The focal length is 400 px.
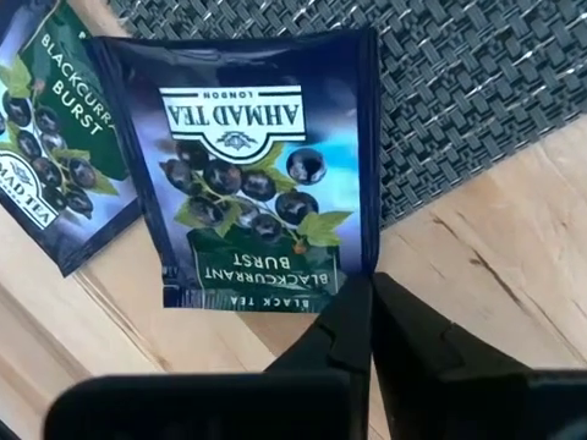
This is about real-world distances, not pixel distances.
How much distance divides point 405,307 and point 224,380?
0.174 ft

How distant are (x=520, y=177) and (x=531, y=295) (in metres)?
0.028

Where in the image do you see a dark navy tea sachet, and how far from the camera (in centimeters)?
(259, 171), 9.0 centimeters

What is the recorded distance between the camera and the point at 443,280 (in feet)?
0.296

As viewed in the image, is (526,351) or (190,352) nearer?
(526,351)

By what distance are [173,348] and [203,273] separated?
0.143 ft

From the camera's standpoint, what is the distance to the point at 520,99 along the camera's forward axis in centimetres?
6.9

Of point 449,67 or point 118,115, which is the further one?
point 118,115

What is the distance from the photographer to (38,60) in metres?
0.105

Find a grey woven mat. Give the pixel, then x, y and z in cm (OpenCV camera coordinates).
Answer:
(527, 84), at (4.2, -2.4, 6.8)

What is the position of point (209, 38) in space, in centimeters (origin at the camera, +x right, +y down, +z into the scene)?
(-1.8, -3.9, 8.7)

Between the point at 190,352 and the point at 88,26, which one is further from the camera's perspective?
the point at 190,352

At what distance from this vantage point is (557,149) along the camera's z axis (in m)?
0.070

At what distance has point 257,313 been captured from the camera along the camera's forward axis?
4.61 inches

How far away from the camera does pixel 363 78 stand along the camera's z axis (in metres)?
0.075

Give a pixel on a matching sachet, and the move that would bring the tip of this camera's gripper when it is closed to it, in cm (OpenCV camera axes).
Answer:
(39, 146), offset (-9.1, -3.9, 0.8)

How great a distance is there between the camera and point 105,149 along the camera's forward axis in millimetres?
107

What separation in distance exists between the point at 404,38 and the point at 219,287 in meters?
0.077

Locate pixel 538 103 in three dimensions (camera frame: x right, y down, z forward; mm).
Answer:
(45, -21, 68)

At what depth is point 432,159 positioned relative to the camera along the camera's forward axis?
80 mm
